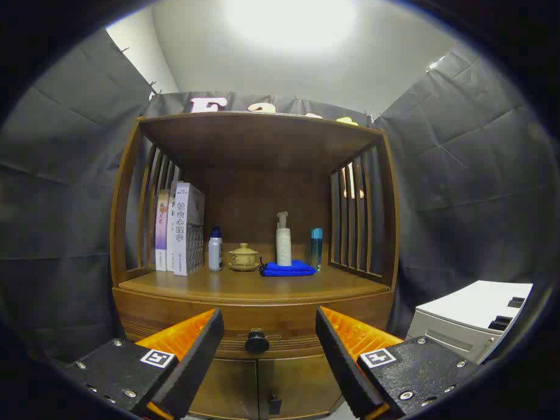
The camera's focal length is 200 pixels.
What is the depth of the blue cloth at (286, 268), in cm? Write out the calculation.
True span: about 12.4 cm
Edges: (264, 268), (313, 268)
Span in pixels = 313 - 264 = 49 px
Depth = focal length * true span / span in pixels = 200 * 12.4 / 49 = 50.6 cm
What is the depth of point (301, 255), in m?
0.68
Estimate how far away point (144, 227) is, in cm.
41.3
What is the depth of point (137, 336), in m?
0.26
